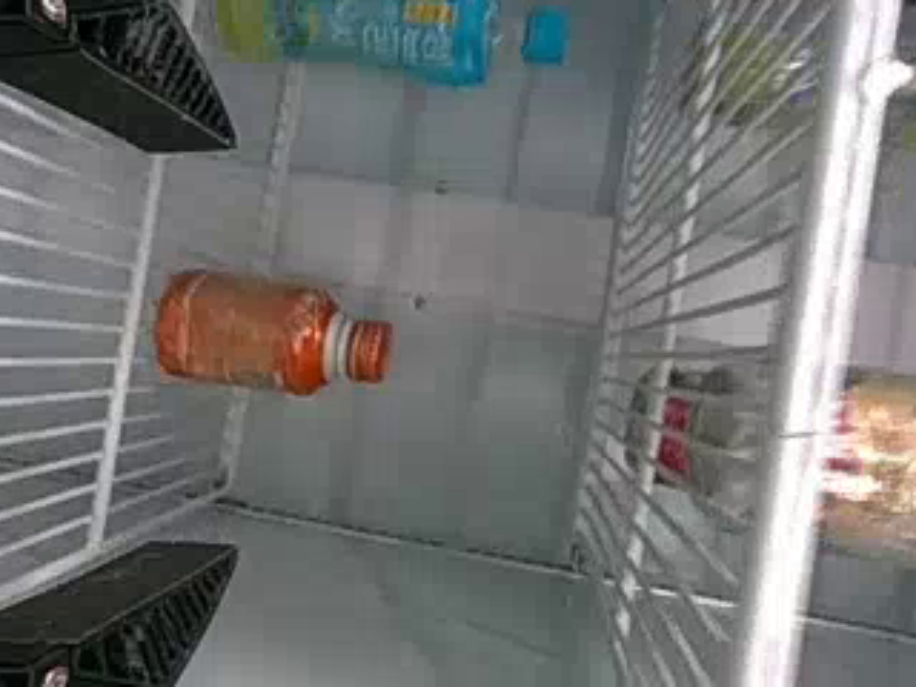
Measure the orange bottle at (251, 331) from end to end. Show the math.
True span: about 12.6 cm
Opposite edges: (160, 318), (386, 352)
Apparent span = sqrt((386 - 160)^2 + (352 - 318)^2) = 229 px
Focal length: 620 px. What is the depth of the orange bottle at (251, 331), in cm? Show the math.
Distance = focal length * true span / apparent span = 620 * 12.6 / 229 = 34.1 cm
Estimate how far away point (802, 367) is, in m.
0.150
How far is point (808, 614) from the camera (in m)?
0.471
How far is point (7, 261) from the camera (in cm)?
46.6
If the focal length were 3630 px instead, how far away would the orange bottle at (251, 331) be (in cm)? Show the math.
Distance = focal length * true span / apparent span = 3630 * 12.6 / 229 = 199.7 cm
